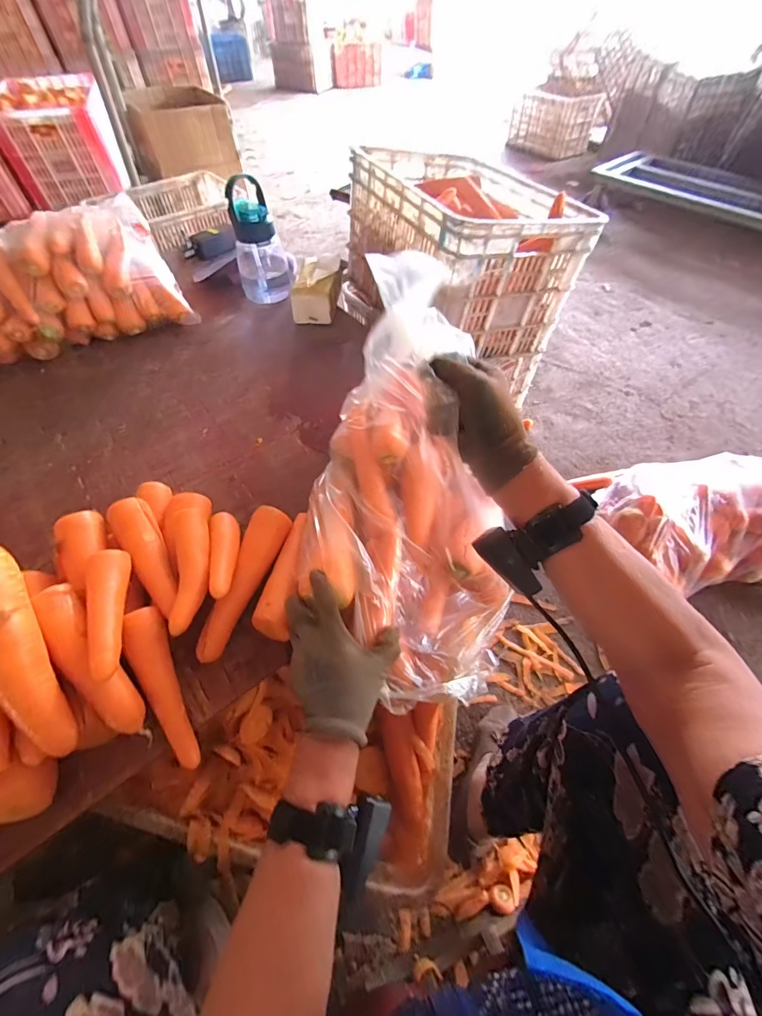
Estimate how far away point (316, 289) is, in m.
0.846
